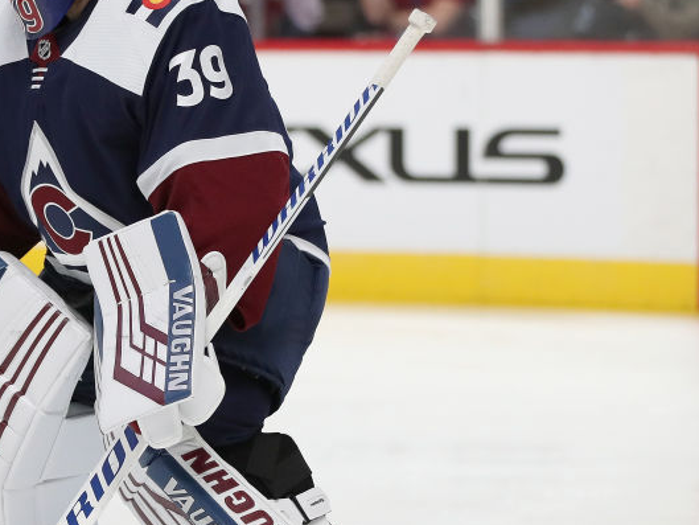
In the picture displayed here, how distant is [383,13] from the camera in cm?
1352

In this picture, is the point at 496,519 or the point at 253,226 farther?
the point at 496,519

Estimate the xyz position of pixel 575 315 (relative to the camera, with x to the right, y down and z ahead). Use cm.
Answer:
(68, 16, 1250)

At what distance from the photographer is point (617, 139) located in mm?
12580

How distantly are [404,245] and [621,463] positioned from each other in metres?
4.61

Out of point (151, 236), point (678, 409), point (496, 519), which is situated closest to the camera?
point (151, 236)

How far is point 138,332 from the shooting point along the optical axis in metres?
4.68

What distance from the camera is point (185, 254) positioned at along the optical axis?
468cm

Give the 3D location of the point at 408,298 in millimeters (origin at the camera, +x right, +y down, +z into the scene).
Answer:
(187, 112, 13016)

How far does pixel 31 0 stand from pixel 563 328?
696cm

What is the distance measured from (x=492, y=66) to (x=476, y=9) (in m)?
0.68

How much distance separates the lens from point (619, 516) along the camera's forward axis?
7427 mm

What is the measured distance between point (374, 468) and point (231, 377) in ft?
10.3

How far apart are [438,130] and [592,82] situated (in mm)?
501

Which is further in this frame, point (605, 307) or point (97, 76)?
point (605, 307)

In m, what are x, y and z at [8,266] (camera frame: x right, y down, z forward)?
(-0.44, 0.01, 5.28)

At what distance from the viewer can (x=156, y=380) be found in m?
4.66

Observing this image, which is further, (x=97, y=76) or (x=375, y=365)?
(x=375, y=365)

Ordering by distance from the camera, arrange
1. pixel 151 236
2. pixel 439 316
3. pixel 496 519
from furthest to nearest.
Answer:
pixel 439 316 → pixel 496 519 → pixel 151 236

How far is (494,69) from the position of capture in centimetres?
1270

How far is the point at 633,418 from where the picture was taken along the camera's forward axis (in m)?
9.34

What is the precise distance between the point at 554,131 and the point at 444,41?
0.49 meters

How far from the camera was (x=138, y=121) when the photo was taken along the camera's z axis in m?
5.00
